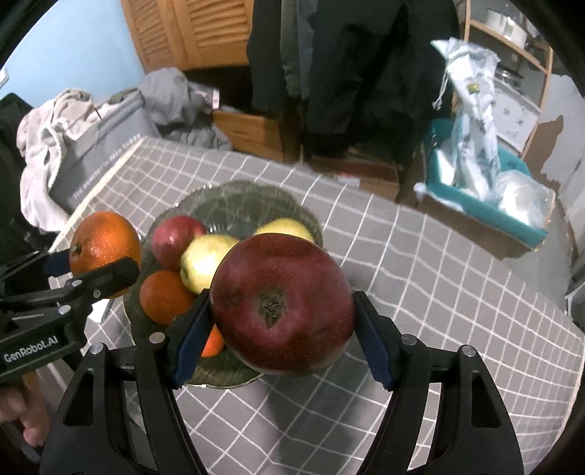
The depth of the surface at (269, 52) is 40.6 centimeters.
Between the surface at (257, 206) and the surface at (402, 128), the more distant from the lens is the surface at (402, 128).
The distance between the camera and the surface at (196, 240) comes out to 22.5 centimeters.
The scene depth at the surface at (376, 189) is 60.2 centimeters.
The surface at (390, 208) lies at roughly 26.9 centimeters from the camera.
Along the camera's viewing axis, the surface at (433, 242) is 23.8 centimeters out.
